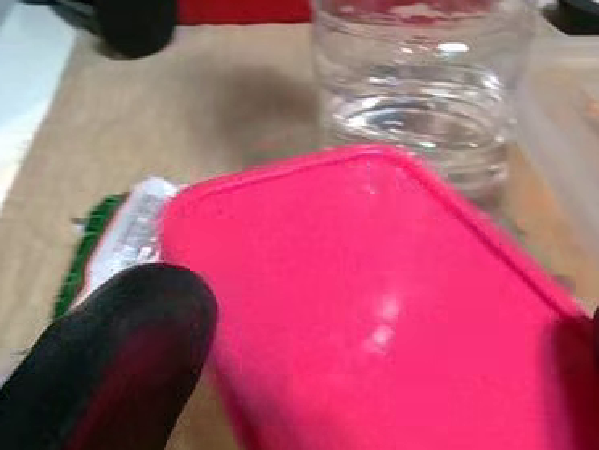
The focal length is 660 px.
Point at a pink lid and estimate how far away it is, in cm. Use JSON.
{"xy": [429, 426], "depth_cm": 10.0}
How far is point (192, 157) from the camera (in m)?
0.284
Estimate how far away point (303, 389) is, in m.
0.106
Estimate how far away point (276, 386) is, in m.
0.106
